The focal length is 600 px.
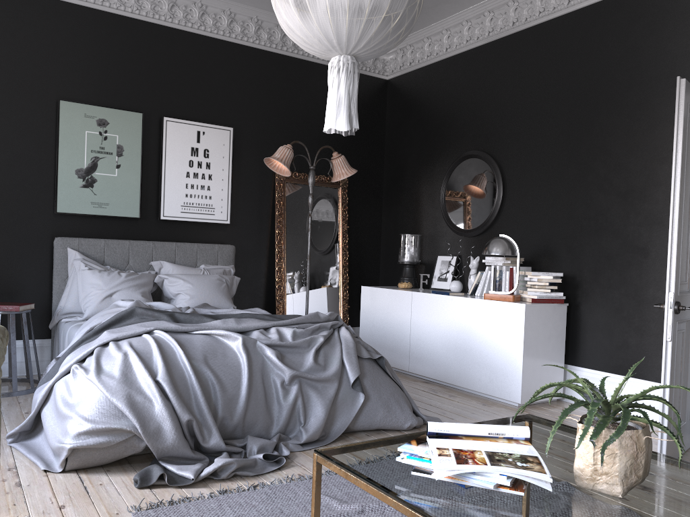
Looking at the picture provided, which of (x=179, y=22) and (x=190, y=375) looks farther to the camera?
(x=179, y=22)

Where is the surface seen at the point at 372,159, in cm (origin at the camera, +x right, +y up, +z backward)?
(36, 142, -765)

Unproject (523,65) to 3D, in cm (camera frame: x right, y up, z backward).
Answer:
(175, 201, -587)

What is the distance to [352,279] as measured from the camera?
755 cm

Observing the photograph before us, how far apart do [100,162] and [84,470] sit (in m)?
3.47

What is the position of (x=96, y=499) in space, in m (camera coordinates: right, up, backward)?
(-1.20, -1.11, -2.89)

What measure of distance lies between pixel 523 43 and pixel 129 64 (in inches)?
154

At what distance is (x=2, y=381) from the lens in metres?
5.24

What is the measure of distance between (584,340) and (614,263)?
0.73 m

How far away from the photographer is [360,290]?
25.0 ft

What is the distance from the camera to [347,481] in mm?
3226

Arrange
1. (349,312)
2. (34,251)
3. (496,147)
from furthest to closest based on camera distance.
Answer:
(349,312)
(496,147)
(34,251)

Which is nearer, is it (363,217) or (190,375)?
(190,375)

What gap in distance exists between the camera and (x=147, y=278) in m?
5.62

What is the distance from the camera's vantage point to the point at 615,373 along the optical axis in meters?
4.99

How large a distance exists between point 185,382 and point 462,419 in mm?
2190

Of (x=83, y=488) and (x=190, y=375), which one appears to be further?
(x=190, y=375)

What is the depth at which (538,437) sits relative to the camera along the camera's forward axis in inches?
89.2

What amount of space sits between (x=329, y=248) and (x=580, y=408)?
338 cm

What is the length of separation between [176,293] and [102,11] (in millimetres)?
2849

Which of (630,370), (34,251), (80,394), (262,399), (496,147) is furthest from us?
(496,147)

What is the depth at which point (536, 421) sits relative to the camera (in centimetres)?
250

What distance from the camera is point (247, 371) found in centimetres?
375
